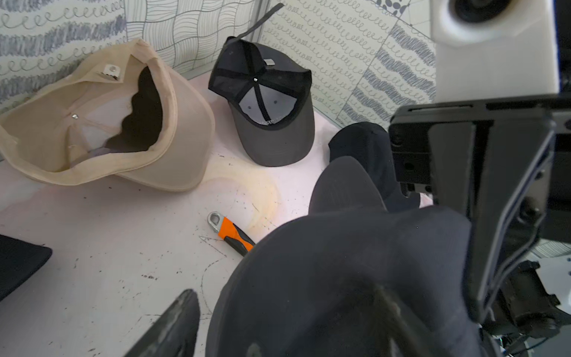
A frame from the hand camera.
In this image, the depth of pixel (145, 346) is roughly 7.1 cm.
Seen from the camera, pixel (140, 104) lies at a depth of 42.3 cm.
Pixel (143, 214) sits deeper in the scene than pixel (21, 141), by 8.4 cm.
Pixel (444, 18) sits 9.6 cm from the camera.
